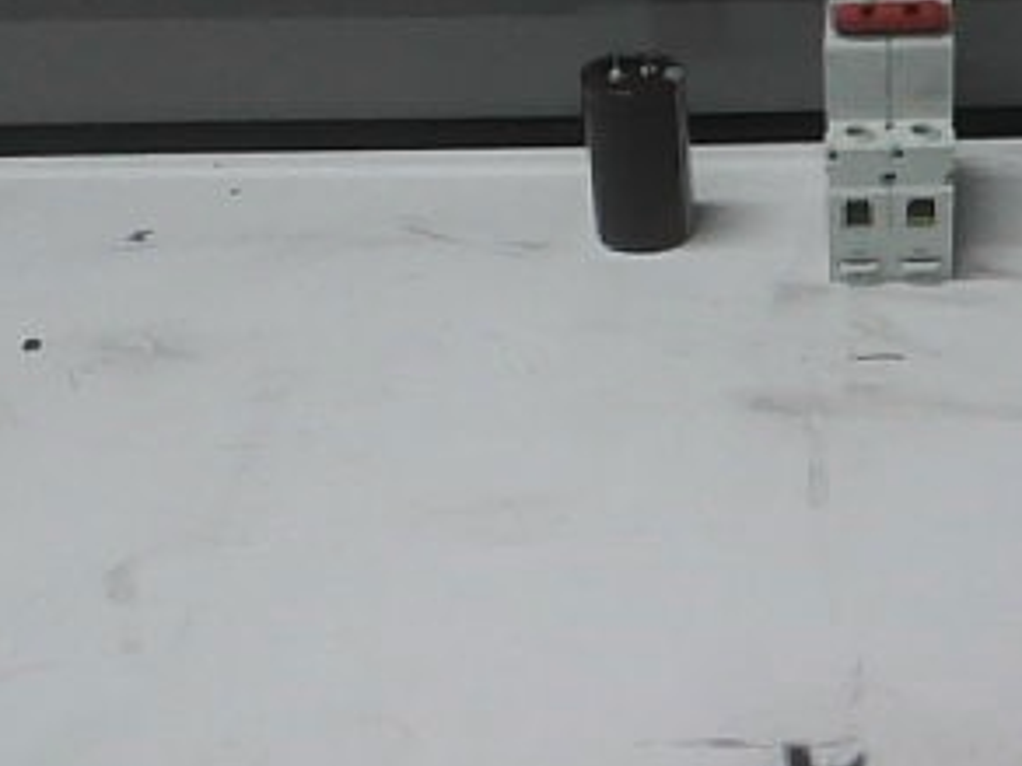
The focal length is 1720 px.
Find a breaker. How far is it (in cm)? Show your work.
Pixel: (887, 47)
Edges: (827, 131), (953, 131)
Span in the image = 953 - 827 = 126 px
True span ≈ 3.4 cm
Distance from the camera = focal length * true span / span in the image = 1720 * 3.4 / 126 = 46.4 cm
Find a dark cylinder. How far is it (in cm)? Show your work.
Pixel: (628, 92)
Edges: (631, 57), (643, 249)
Span in the image = sqrt((643 - 631)^2 + (249 - 57)^2) = 192 px
True span ≈ 5.5 cm
Distance from the camera = focal length * true span / span in the image = 1720 * 5.5 / 192 = 49.3 cm
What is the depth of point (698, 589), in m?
0.38
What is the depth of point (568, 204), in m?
0.54
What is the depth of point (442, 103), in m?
0.57
